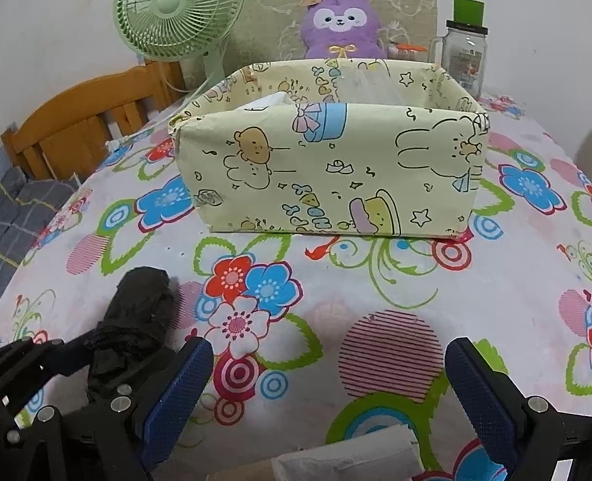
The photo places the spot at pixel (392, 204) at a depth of 18.2 centimeters.
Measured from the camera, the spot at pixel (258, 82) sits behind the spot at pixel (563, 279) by 12.3 centimeters.
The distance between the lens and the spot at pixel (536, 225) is 19.7 centimeters.
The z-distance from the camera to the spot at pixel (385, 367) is 14.4 centimeters.
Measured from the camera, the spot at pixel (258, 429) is 13.0 centimeters away.
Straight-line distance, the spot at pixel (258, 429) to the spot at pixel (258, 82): 29.8 centimeters.
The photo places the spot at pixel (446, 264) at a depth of 18.5 centimeters.
